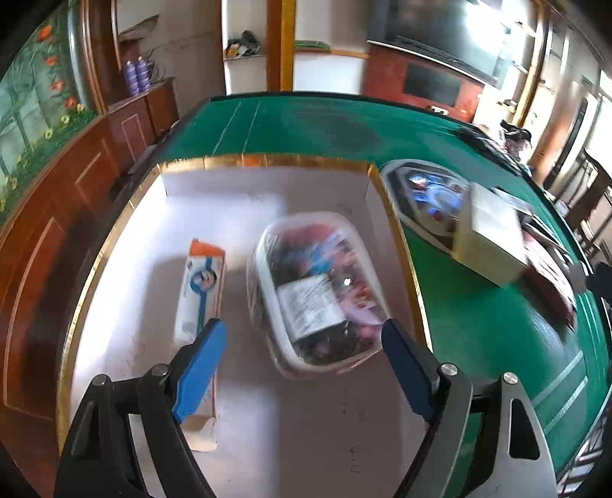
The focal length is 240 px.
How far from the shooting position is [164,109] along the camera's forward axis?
1.014 meters

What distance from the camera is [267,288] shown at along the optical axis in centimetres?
13.1

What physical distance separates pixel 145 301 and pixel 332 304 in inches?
5.71

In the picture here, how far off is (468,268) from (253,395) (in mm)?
220

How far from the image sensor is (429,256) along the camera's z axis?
201mm

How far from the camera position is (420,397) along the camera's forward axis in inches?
2.53

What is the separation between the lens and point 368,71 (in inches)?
44.64

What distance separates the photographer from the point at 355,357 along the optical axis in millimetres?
110

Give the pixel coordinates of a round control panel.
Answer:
[425, 199]

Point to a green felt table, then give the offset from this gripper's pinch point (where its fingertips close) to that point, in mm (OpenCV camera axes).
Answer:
(478, 326), offset (153, 25, 28)

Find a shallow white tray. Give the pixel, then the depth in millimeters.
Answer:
(268,192), 225 millimeters

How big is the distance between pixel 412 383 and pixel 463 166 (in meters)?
0.410

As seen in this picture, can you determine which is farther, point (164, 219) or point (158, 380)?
point (164, 219)

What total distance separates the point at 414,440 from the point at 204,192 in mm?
276

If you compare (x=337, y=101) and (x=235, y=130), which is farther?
(x=337, y=101)

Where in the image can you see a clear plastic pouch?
[318,295]

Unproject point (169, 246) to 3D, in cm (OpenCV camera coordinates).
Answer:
(-12.1, -1.0, 18.7)

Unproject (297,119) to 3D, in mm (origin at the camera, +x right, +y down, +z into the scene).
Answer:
(-12, -246, 368)

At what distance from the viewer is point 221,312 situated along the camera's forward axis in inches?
6.07

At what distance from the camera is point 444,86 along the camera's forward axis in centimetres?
116.8

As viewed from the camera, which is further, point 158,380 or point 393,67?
point 393,67
